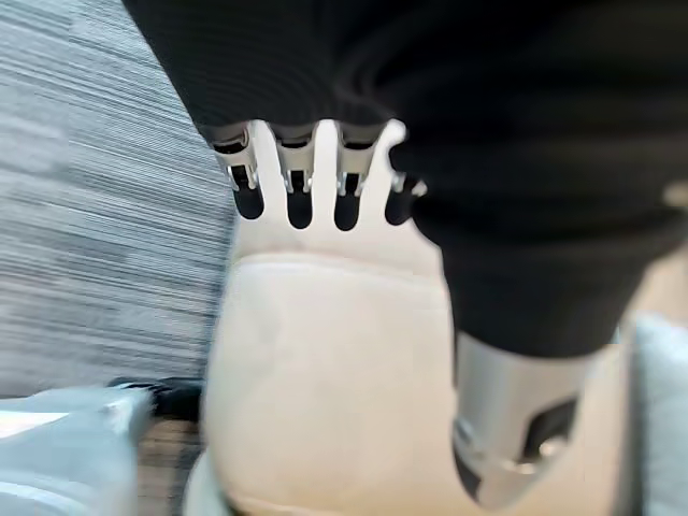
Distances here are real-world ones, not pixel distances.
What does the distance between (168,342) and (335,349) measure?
0.427 metres

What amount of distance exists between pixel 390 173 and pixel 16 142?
632mm

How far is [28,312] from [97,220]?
16.7 cm

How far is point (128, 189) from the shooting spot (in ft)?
1.877

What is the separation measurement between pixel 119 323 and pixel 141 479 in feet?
0.793

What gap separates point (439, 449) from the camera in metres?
0.257

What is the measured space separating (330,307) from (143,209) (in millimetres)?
489

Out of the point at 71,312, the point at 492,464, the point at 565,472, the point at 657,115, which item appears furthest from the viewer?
the point at 71,312

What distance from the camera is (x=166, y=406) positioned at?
21.21 inches

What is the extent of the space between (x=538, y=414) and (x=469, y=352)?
17mm

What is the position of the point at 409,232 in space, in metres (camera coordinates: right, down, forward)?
(0.047, -0.037, 0.272)

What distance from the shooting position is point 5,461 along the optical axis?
217 mm

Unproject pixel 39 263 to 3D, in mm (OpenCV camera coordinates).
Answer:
(-478, -22, 519)

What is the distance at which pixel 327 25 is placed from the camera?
5.2 cm

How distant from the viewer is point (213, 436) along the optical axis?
0.247 m

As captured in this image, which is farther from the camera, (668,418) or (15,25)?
(15,25)

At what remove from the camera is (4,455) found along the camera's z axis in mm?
221

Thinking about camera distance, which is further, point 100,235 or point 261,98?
point 100,235

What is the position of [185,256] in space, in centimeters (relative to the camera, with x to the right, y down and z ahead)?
(-28.5, -3.7, 58.3)

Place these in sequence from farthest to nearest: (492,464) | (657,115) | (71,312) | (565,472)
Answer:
(71,312)
(565,472)
(492,464)
(657,115)

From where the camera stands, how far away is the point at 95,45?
0.588 m

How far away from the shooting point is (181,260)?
580mm
